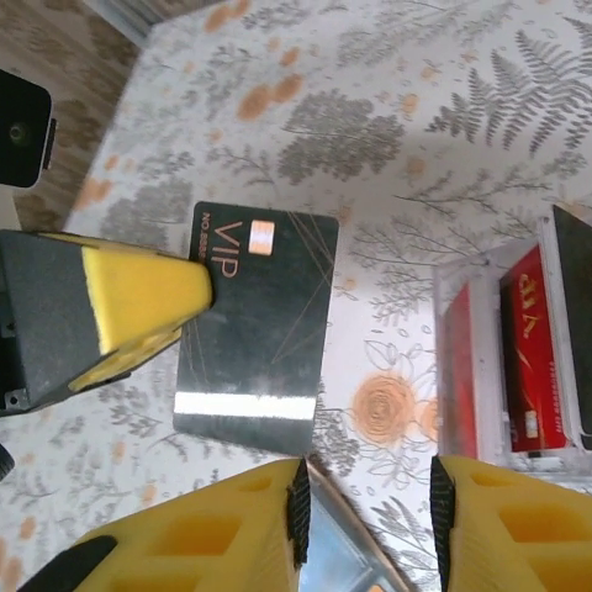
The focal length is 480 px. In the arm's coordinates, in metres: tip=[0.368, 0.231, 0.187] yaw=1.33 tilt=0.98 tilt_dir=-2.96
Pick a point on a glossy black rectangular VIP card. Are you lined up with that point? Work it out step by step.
Glossy black rectangular VIP card: at (260, 331)
Spot straight below the gripper: (554, 494)
Offset right in the image ≈ -0.061 m
Offset up in the image ≈ 0.052 m
Image right, in the arm's axes = (cos(yaw), sin(yaw)) = (cos(1.33), sin(1.33)) = (0.238, 0.971)
Image up, in the arm's axes = (-sin(yaw), cos(yaw)) = (-0.971, 0.238)
Move = offset right × image right + offset up × image up = -0.061 × (0.238, 0.971) + 0.052 × (-0.971, 0.238) = (-0.065, -0.047) m
Target = tip + move = (0.368, 0.231) + (-0.065, -0.047) = (0.303, 0.184) m
Length of the move = √((-0.065)² + (-0.047)²) = 0.080 m
Lined up (within 0.02 m)? 0.080 ≥ 0.02, so no
